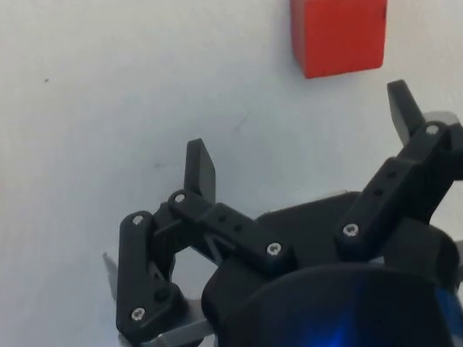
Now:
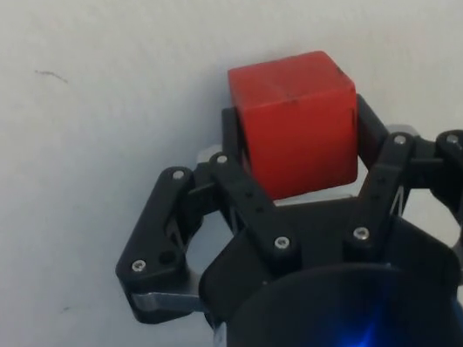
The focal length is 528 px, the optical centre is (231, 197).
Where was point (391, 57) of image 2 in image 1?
out of view
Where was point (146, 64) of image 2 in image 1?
out of view
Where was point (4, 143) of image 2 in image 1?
[124, 4]
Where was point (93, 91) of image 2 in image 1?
out of view
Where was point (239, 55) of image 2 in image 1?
out of view
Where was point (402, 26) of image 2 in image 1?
out of view
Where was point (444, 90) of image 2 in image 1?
out of view
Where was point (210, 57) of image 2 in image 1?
out of view
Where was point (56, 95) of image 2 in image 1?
out of view
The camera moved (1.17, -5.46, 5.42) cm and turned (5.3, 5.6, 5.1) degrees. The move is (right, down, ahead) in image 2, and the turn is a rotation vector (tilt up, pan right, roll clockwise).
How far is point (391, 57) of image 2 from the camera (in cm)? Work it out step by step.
Same point in image 1: out of view, so can't triangulate
Depth by eye ≈ 31.9 cm
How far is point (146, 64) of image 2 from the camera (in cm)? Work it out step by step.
Same point in image 1: out of view, so can't triangulate
Depth by eye ≈ 28.7 cm
